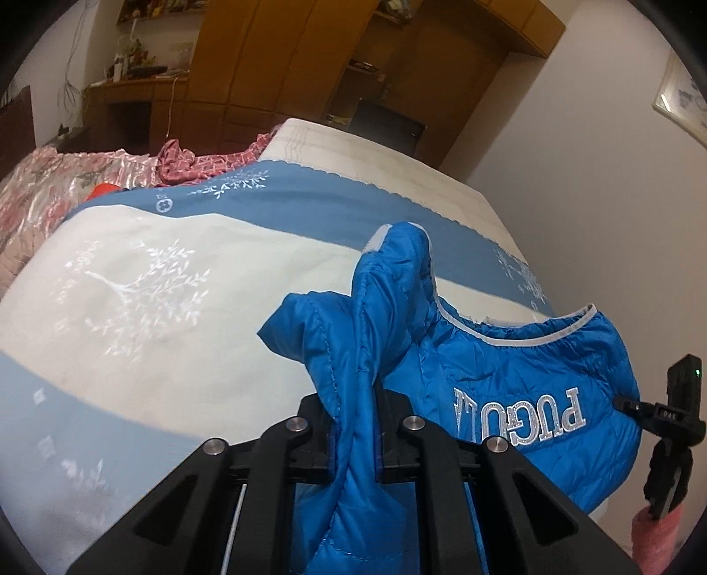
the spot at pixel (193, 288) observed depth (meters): 0.324
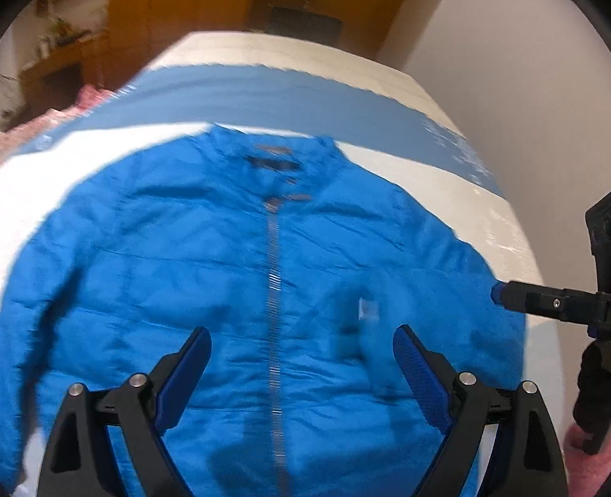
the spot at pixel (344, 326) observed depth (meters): 0.217
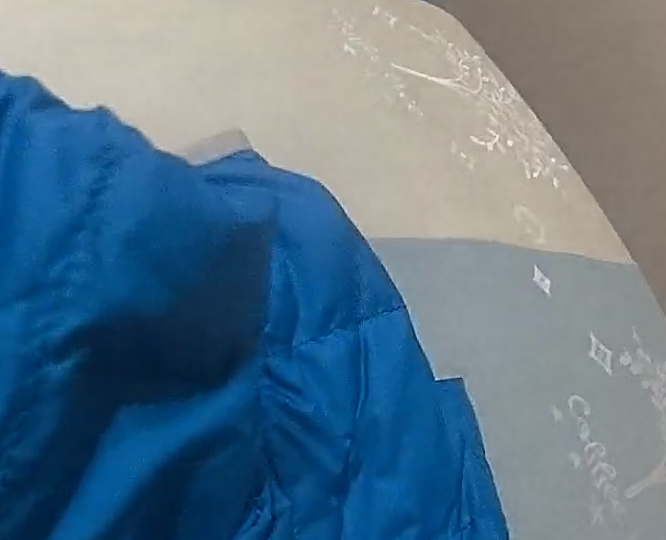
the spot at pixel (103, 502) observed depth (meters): 0.087
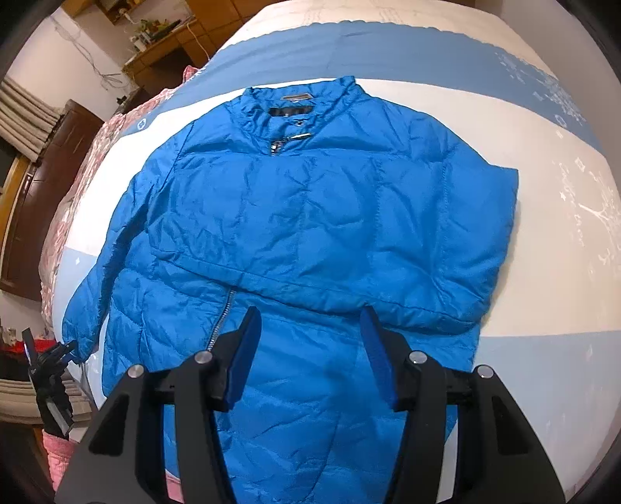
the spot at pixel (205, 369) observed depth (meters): 0.070
